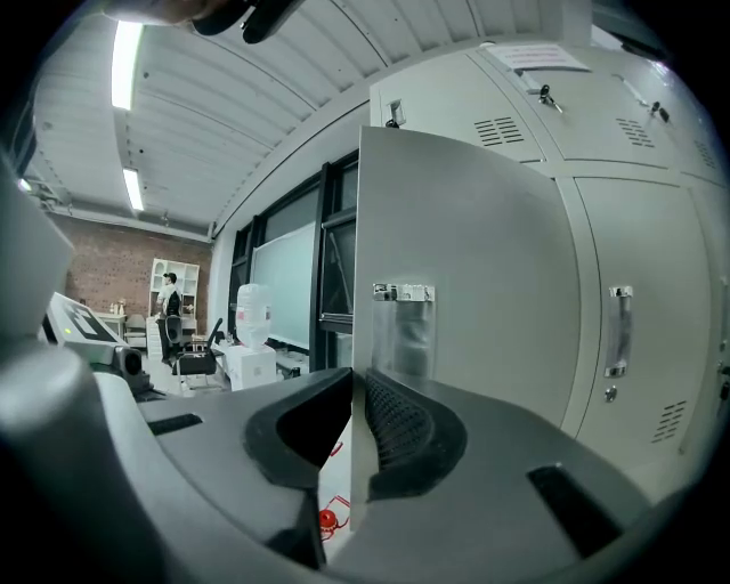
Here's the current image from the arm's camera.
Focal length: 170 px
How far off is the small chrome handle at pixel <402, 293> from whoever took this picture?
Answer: Looks like 119 millimeters.
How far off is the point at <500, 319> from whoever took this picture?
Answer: Looks like 124 millimeters.
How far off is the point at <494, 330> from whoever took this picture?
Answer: Looks like 124 millimeters.
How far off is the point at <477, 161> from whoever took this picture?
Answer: Looks like 133 millimeters.
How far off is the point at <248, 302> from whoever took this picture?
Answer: Looks like 1123 millimeters.
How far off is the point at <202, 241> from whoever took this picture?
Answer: Looks like 2974 millimeters.
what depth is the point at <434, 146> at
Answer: Looks like 132 millimeters.
